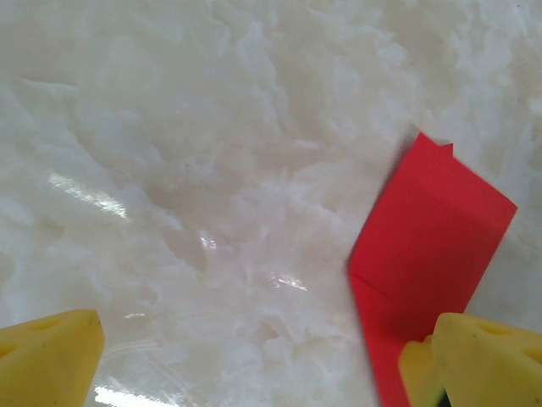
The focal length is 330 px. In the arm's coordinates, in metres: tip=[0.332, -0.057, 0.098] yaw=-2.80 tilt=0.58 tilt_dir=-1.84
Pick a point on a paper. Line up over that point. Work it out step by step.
Paper: pixel (423, 242)
Where the gripper would land: (208, 272)
Gap right in the image ≈ 0.140 m
Gap up in the image ≈ 0.013 m
Image right, in the arm's axes = (cos(yaw), sin(yaw)) = (cos(-2.80), sin(-2.80)) = (-0.942, -0.335)
Image up, in the arm's axes = (-sin(yaw), cos(yaw)) = (0.335, -0.942)
Move = gap right * image right + gap up * image up = 0.140 * (-0.942, -0.335) + 0.013 * (0.335, -0.942) = (-0.128, -0.059) m
Target = tip + move = (0.332, -0.057) + (-0.128, -0.059) = (0.204, -0.116) m
Length of the move = sqrt((-0.128)^2 + (-0.059)^2) = 0.141 m
Lined up to begin with (within 0.02 m)? 0.141 >= 0.02, so no
